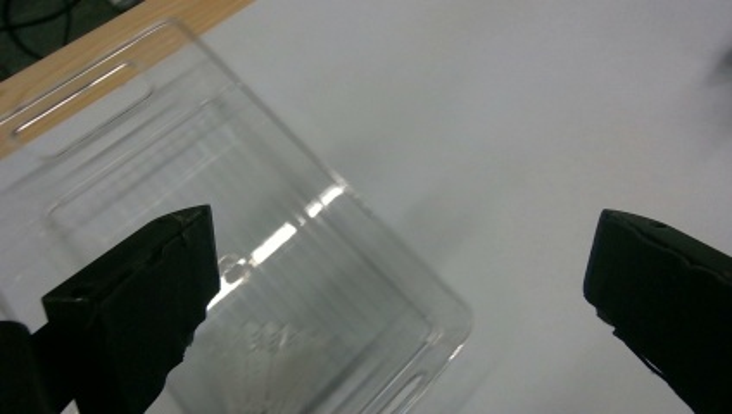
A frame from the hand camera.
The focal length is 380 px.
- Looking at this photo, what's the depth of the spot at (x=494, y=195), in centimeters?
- 27.6 cm
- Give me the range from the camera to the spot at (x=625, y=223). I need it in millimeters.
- 76 mm
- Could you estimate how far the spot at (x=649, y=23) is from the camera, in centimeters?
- 33.9 cm
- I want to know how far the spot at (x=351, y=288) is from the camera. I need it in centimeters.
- 25.1 cm
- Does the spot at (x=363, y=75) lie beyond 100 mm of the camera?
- yes
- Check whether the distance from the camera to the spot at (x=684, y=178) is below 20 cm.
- no
